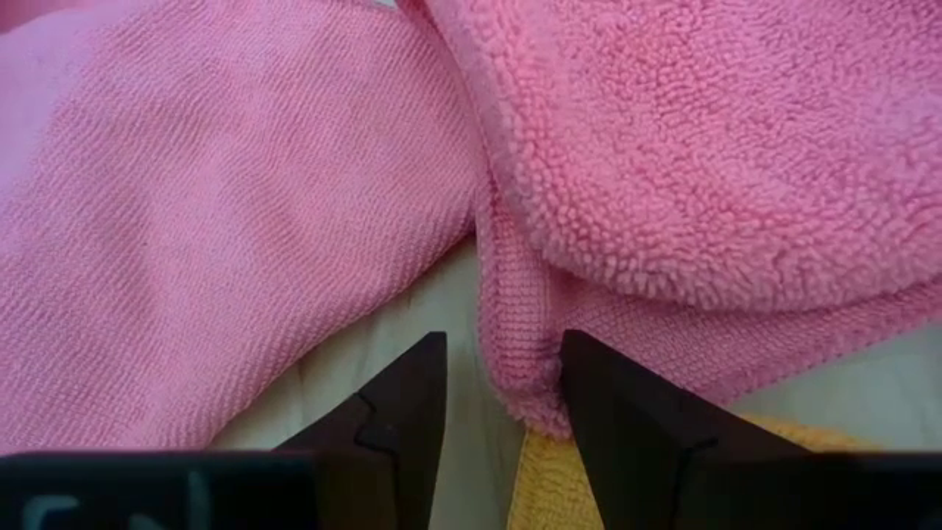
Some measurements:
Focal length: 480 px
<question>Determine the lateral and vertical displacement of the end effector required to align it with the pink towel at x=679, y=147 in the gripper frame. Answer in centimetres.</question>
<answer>Right: 3.6 centimetres and up: 4.3 centimetres.</answer>
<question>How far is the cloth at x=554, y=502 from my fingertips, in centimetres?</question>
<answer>About 3.3 centimetres.</answer>
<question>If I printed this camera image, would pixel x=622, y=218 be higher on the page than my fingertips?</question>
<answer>Yes.</answer>
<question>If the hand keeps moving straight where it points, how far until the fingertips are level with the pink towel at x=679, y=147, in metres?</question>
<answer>About 0.013 metres.</answer>
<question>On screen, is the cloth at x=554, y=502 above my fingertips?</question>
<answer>No.</answer>
